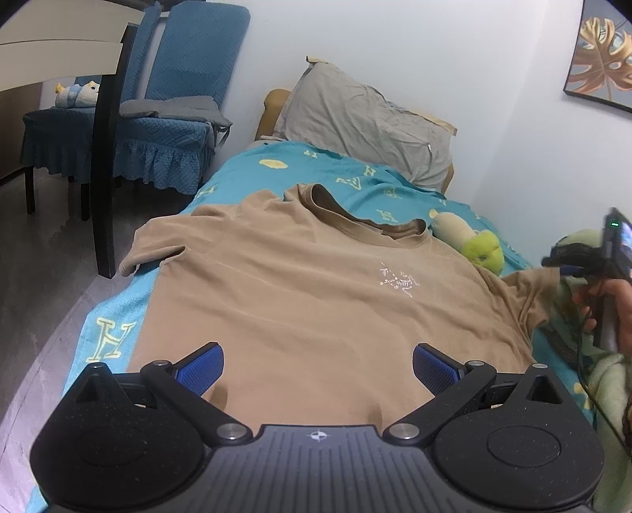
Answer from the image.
What's the z-distance of the spot at (179, 66) from the camera? No need to be exact.
=> The range from the camera to the spot at (179, 66) is 0.91m.
Along the viewing direction, how far away is the spot at (395, 276)? No need to be exact.
=> Seen from the camera, the spot at (395, 276) lies at a depth of 0.36m.
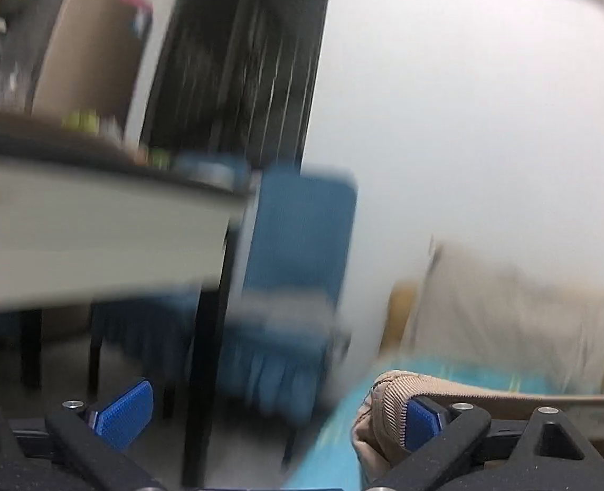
What's the z-distance of the spot at (505, 141) from the camera? No need to be exact.
=> The range from the camera to the spot at (505, 141) is 1.27m.
Along the viewing direction, how far away is the spot at (28, 228)? No need to be exact.
=> Seen from the camera, the spot at (28, 228) lies at a depth of 0.38m.
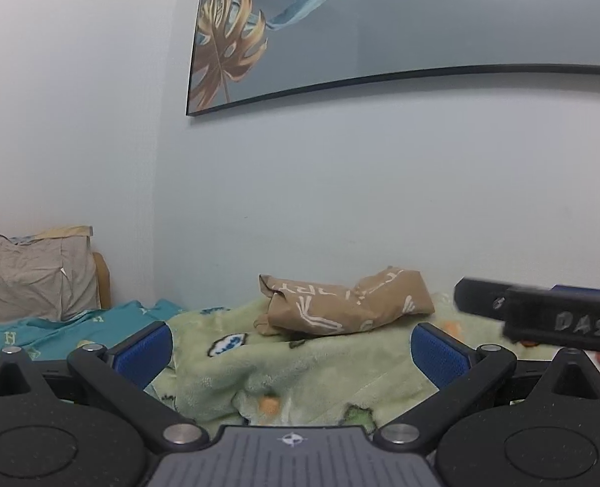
What's the z-distance of the spot at (342, 164) from the camera? No need to be exact.
=> The range from the camera to the spot at (342, 164) is 0.85m.
Along the viewing direction, how far away is the spot at (37, 264)? No need to be exact.
=> Seen from the camera, the spot at (37, 264) lies at a depth of 1.09m.
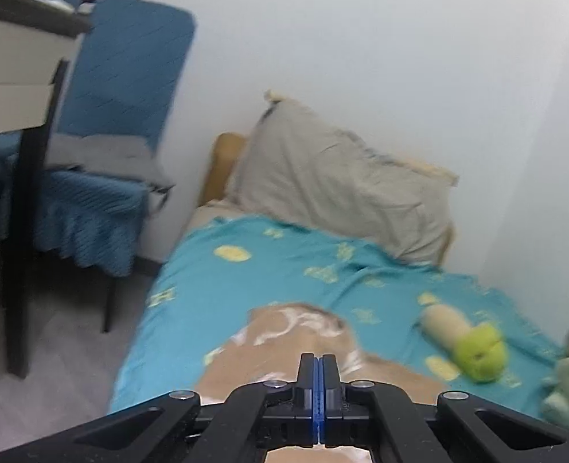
What's the z-distance of the spot at (420, 7) from the camera? No need to be exact.
=> The range from the camera to the spot at (420, 7) is 1.29m.
Along the viewing direction, how far away is the spot at (463, 6)? No need to be exact.
=> Seen from the camera, the spot at (463, 6) lies at a depth of 1.29m.
